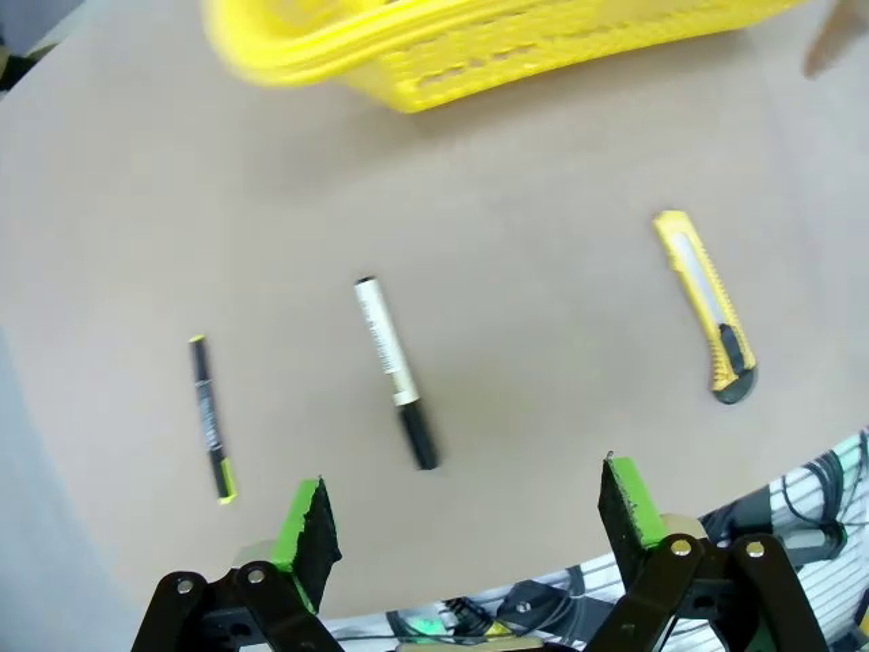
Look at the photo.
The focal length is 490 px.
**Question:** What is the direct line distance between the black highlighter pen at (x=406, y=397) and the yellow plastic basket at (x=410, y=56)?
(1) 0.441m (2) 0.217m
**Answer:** 2

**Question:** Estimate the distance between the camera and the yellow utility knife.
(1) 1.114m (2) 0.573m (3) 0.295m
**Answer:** 3

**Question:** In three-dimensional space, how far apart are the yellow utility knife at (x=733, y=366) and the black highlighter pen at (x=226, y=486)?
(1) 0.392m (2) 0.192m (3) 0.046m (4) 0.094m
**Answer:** 1

